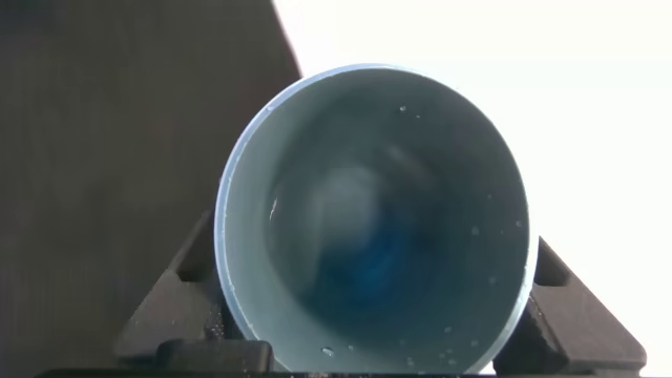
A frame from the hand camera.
Which is closer to where the photo was taken from, the point at (x=132, y=303) or the point at (x=68, y=70)?
a. the point at (x=68, y=70)
b. the point at (x=132, y=303)
-> a.
Which is farther out, the point at (x=190, y=37) or the point at (x=99, y=43)?
a. the point at (x=190, y=37)
b. the point at (x=99, y=43)
-> a.
Estimate the extra distance from the camera to the point at (x=170, y=242) compared with the point at (x=76, y=281).
a. 19 centimetres
b. 3 centimetres
c. 6 centimetres
d. 10 centimetres
-> c.
Quick check: how far is the point at (x=170, y=242) from the point at (x=76, y=281)?
a. 15 centimetres
b. 7 centimetres
-> b.
Find the distance between the point at (x=86, y=357) and the camera.
a. 50 centimetres
b. 26 centimetres
c. 98 centimetres
-> b.
